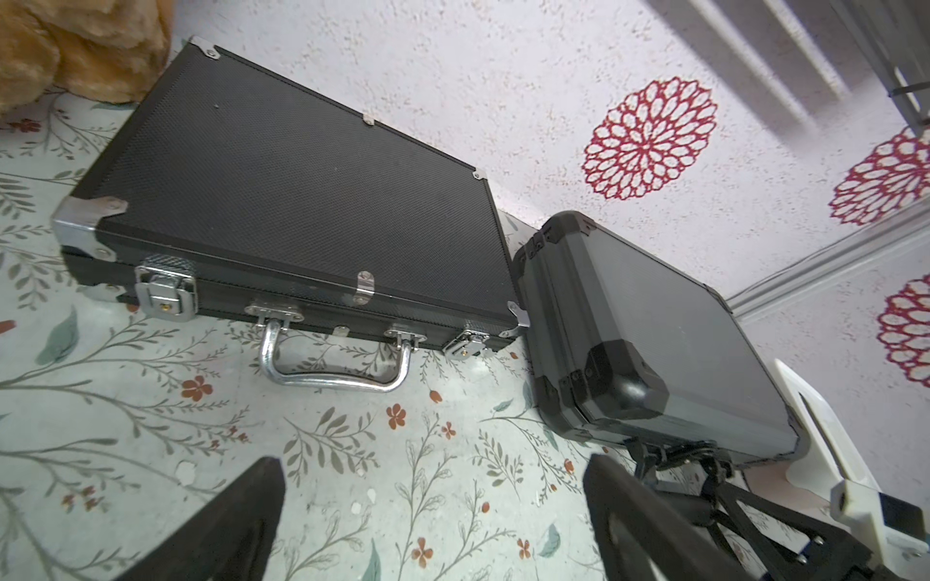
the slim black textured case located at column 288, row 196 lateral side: left
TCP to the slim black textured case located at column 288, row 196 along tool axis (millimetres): 164
